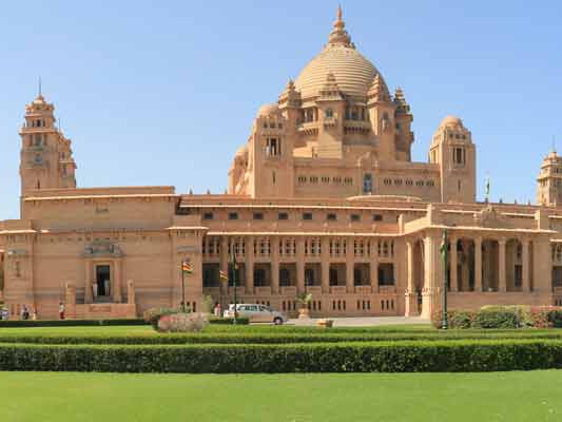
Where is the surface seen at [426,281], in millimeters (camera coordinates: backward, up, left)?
(-63148, -5095, -10575)

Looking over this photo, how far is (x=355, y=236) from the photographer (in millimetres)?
68288

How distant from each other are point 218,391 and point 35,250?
45.3 meters

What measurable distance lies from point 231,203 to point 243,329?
38824mm

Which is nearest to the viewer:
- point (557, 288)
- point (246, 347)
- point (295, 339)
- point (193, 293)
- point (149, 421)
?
point (149, 421)

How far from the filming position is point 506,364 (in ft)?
79.1

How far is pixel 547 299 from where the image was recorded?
220 feet

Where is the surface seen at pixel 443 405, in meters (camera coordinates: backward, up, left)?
(-18.06, -4.04, -3.38)

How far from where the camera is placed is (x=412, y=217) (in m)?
71.3

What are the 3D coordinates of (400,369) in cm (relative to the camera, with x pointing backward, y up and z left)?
(-2361, -431, -324)

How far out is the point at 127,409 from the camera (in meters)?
17.7

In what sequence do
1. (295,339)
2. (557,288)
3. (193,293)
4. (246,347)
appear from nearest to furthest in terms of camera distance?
(246,347) < (295,339) < (193,293) < (557,288)

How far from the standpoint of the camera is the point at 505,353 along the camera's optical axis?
24120 mm

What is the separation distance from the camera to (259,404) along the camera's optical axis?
18260 mm

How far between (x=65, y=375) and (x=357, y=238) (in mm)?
46538

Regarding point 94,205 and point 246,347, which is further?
point 94,205

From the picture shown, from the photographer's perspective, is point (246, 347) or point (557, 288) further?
point (557, 288)

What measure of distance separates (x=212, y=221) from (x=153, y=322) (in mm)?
26937

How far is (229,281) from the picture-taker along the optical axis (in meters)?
67.4

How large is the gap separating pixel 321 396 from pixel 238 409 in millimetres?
2475

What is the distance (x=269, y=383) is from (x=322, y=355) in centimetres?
263

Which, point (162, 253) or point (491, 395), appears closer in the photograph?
point (491, 395)

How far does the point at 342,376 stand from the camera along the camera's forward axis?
902 inches
